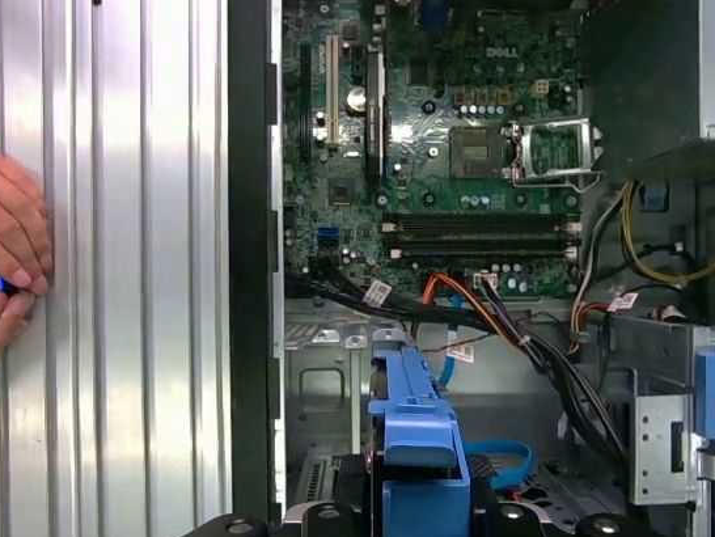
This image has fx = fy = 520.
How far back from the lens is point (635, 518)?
301 millimeters
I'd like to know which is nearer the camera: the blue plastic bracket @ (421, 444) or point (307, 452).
the blue plastic bracket @ (421, 444)
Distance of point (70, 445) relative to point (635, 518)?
432 millimeters
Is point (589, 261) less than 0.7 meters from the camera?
yes
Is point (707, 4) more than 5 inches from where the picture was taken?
yes
